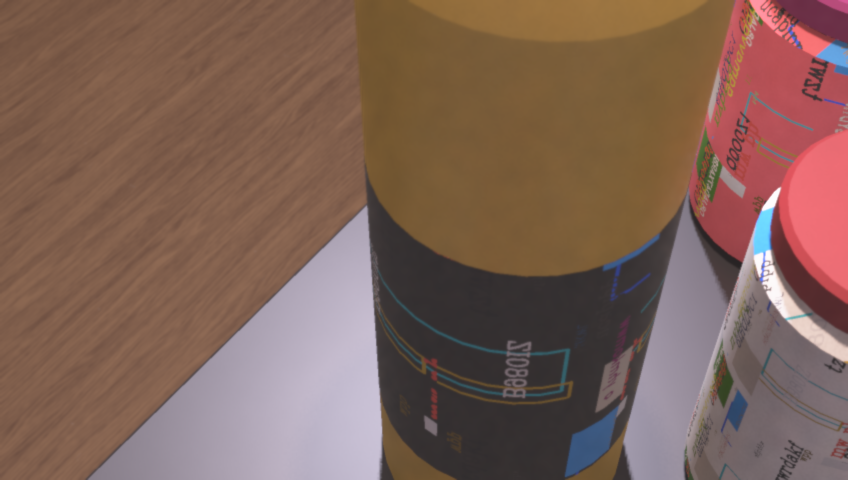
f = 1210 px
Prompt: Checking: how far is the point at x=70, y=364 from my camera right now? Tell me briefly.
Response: Approximately 149.1 cm.

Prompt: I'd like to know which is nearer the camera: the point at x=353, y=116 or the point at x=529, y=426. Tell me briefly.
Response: The nearer one is the point at x=529, y=426.

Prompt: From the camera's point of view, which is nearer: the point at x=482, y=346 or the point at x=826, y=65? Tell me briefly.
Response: The point at x=482, y=346, by the look of it.

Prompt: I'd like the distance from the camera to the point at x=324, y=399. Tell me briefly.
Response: Looks like 45.7 cm.

